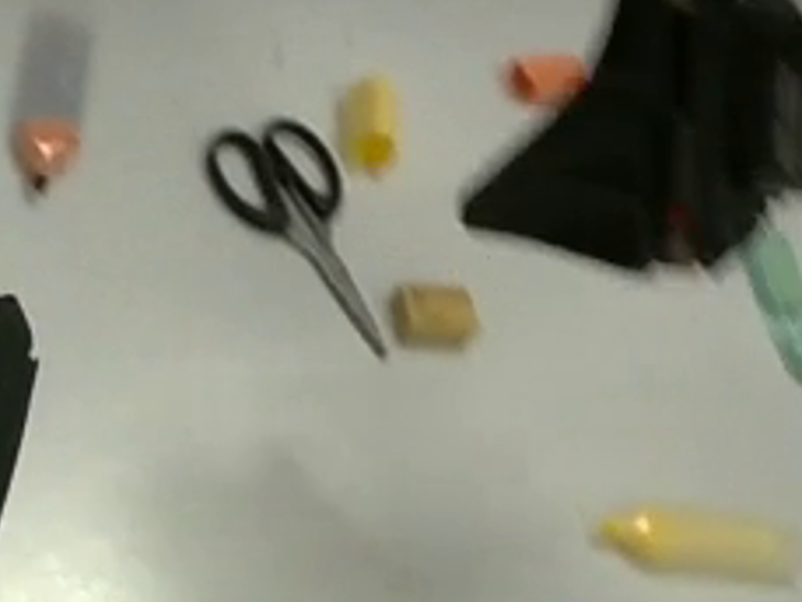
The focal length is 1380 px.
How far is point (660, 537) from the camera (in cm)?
54.7
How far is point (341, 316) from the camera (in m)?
0.55
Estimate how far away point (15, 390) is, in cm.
14.9
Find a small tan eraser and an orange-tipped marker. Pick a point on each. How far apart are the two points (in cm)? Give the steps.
Small tan eraser: at (429, 313), depth ≈ 55.9 cm
Orange-tipped marker: at (57, 50), depth ≈ 55.7 cm
Offset in the image plane ≈ 18.5 cm
Depth offset = 55.9 - 55.7 = 0.2 cm
Total distance = √(offset in the image plane² + depth offset²) = √(18.5² + 0.2²) = 18.5 cm
